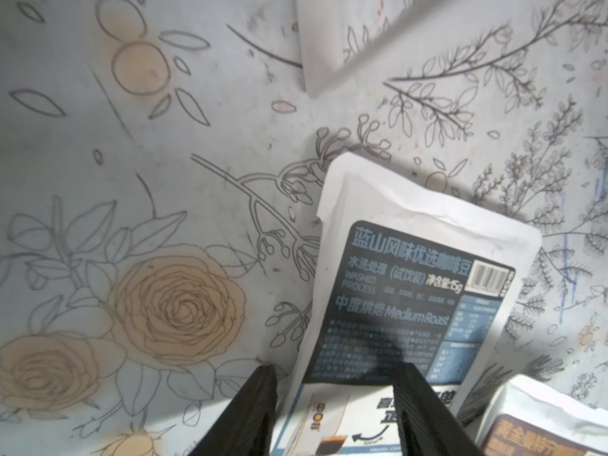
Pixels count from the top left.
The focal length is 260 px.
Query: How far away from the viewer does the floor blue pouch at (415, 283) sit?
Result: 8.6 centimeters.
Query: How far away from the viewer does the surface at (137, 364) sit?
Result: 9.1 centimeters.
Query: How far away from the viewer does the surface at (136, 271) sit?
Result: 8.3 centimeters.
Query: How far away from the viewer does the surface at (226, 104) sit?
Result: 7.4 centimeters.
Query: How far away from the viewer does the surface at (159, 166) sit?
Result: 7.6 centimeters.
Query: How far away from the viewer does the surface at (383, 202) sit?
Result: 7.9 centimeters.
